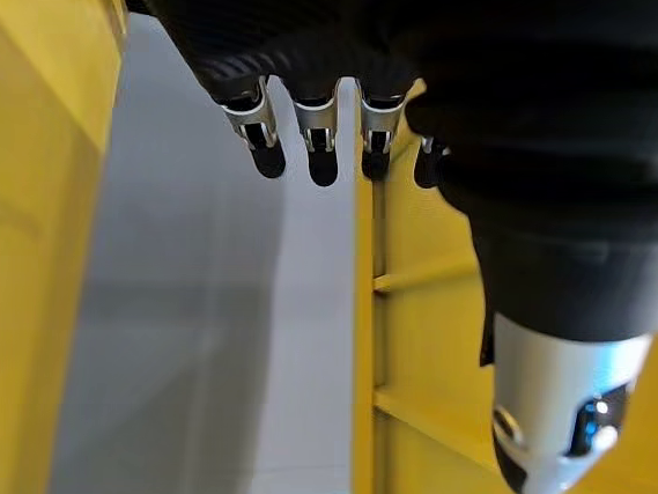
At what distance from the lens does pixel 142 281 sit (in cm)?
63.4

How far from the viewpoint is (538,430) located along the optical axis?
2.55 inches

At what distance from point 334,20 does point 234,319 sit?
65.0 cm

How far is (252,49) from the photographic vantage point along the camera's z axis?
8.1cm

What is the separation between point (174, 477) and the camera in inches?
24.61

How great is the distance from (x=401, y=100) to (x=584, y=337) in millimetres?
111

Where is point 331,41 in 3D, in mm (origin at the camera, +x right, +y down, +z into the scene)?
(1, -42, 76)

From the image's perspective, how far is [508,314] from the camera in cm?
6.2

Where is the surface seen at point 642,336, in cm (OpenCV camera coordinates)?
(4.9, 1.4, 5.4)

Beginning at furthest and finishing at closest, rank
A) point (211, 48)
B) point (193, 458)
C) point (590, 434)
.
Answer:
point (193, 458) → point (211, 48) → point (590, 434)

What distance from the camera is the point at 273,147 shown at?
0.171 metres

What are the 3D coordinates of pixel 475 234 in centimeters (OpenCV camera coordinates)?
(2.5, -0.2, 6.1)

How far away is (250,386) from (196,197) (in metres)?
0.361

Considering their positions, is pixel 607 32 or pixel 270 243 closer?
pixel 607 32

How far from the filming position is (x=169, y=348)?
2.091 ft

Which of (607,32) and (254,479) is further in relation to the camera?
(254,479)

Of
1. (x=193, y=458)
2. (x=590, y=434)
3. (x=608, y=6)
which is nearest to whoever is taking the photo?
(x=608, y=6)

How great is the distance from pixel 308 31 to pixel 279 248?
0.637 meters

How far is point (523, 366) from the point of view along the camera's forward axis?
0.063 meters

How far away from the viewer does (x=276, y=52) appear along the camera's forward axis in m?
0.081

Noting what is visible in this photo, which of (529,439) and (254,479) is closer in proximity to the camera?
(529,439)

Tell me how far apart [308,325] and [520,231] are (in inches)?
26.57

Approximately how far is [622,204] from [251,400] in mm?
710
